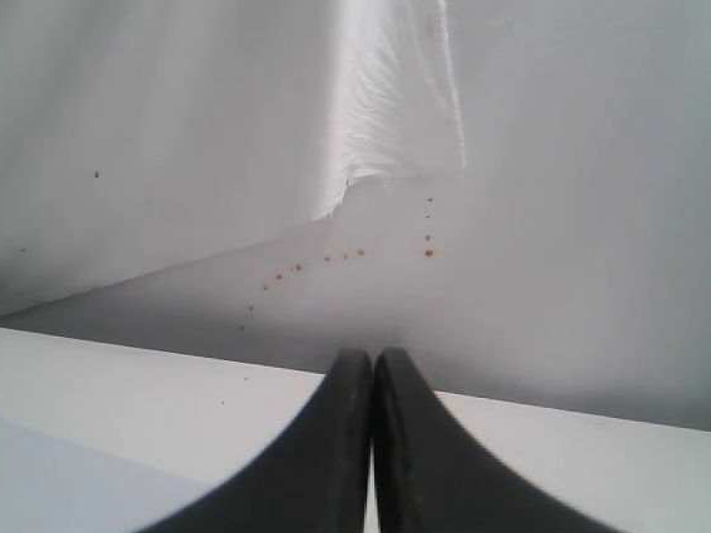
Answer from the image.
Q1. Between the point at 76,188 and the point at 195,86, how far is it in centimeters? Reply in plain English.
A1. About 21.3 centimetres, straight-line.

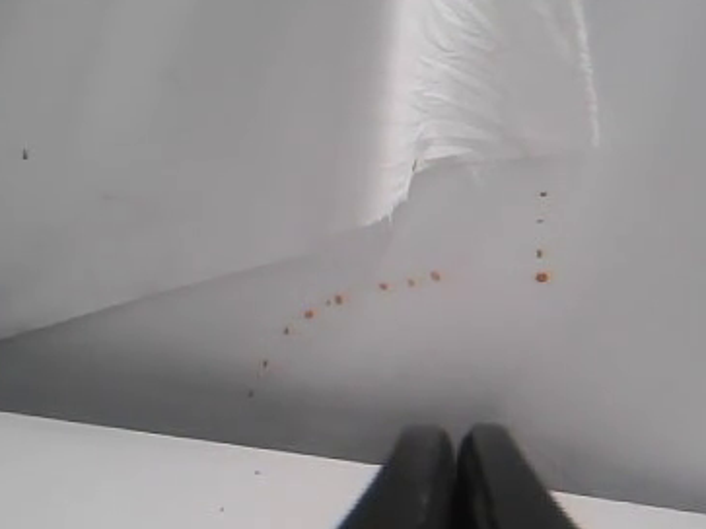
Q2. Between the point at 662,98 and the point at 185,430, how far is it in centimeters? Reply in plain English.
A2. About 47.1 centimetres, straight-line.

